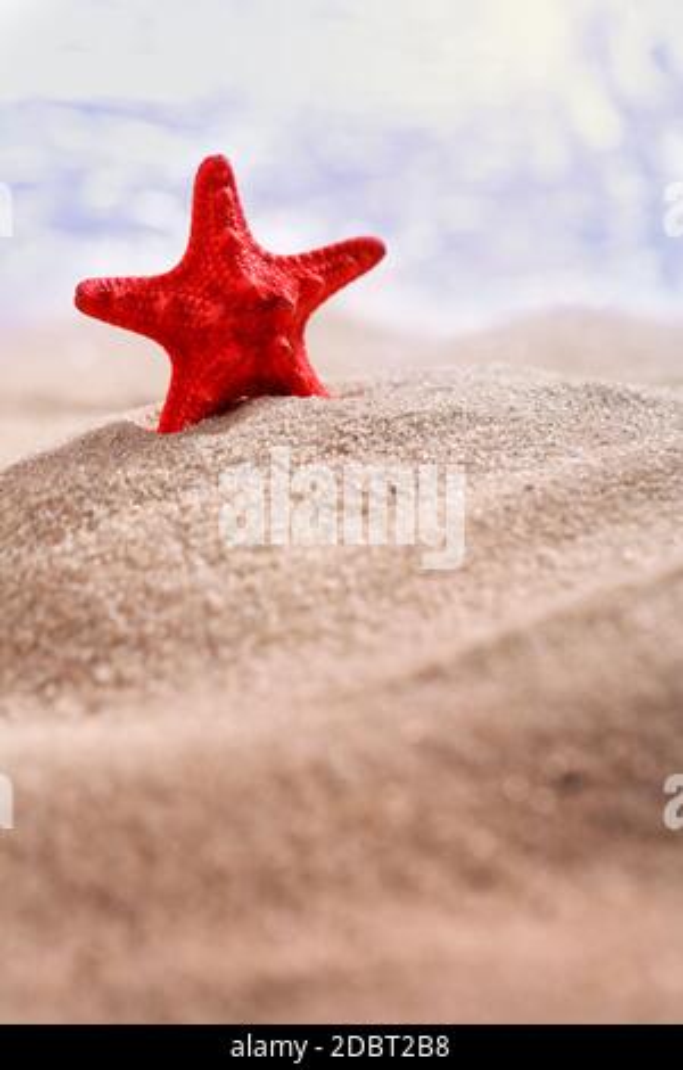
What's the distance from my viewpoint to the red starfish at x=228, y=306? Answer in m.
roughly 0.305 m

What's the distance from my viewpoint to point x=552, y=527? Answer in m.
roughly 0.256 m

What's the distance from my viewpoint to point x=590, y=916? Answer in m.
roughly 0.204 m

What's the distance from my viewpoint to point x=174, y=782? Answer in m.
roughly 0.216 m

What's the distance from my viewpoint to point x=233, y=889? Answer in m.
roughly 0.206 m

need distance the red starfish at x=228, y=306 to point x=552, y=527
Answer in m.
roughly 0.089 m

